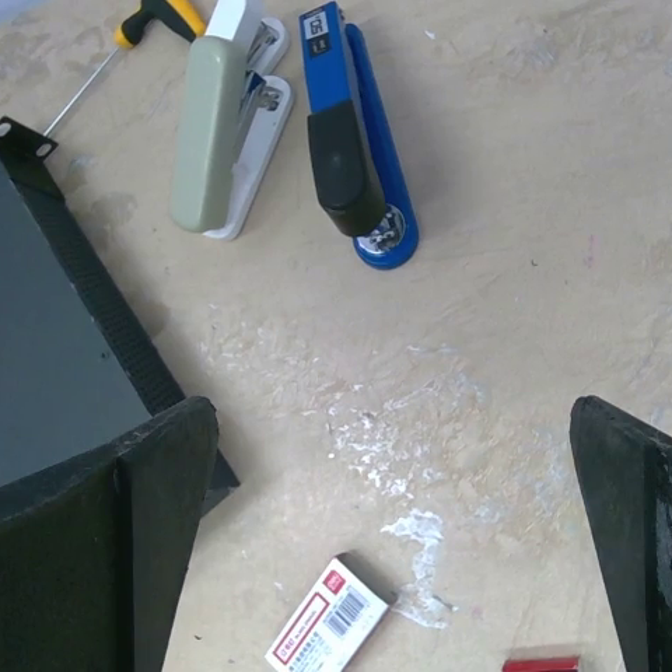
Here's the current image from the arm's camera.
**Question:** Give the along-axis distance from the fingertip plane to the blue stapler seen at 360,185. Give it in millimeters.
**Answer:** 151 mm.

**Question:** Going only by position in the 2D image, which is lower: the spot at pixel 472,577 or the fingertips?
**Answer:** The spot at pixel 472,577.

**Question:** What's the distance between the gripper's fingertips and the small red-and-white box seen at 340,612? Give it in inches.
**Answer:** 8.0 in.

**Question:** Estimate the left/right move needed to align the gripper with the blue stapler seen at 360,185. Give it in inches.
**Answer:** Left by 0.6 in.

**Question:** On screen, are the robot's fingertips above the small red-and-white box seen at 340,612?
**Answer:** Yes.

